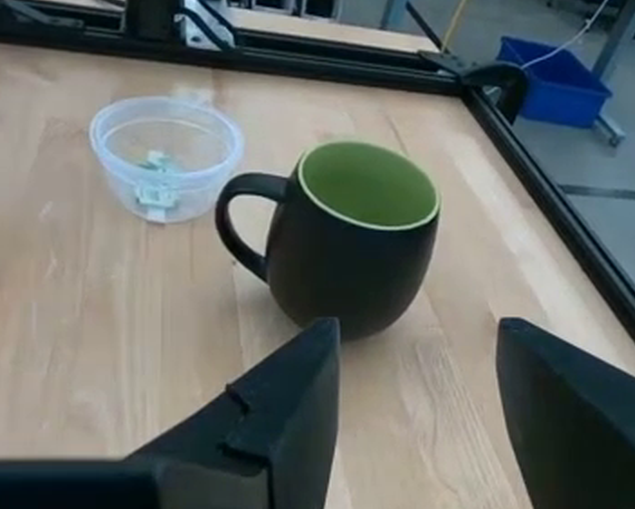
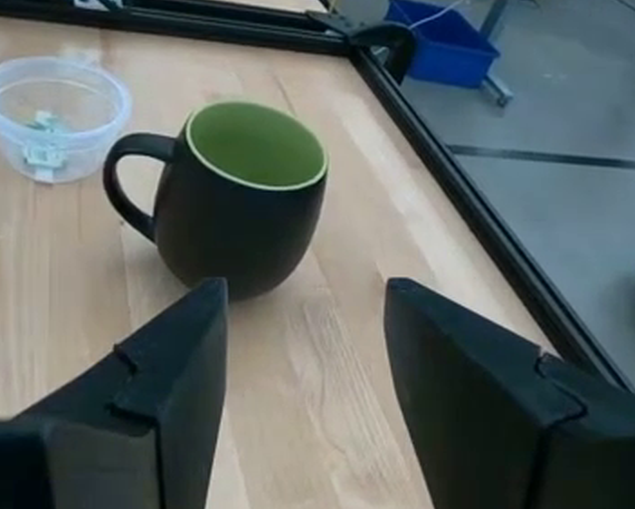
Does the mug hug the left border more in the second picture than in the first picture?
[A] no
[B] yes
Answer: B
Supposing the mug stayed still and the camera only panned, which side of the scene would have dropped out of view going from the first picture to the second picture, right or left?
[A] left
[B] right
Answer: A
